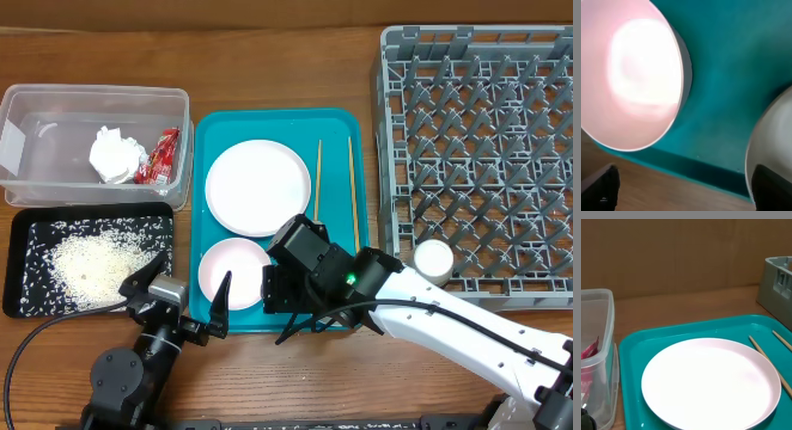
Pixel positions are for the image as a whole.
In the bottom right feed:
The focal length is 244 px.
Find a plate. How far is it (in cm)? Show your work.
Location: (712, 384)
Endpoints: (643, 397), (777, 374)
Span in pixels = √((777 - 643)² + (397 - 374)²) = 136 px
Real span ≈ 18.5 cm
Distance = focal length · real span / span in pixels = 244 · 18.5 / 136 = 33.2 cm
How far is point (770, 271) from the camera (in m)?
0.542
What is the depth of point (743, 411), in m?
0.305
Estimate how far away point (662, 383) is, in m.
0.336
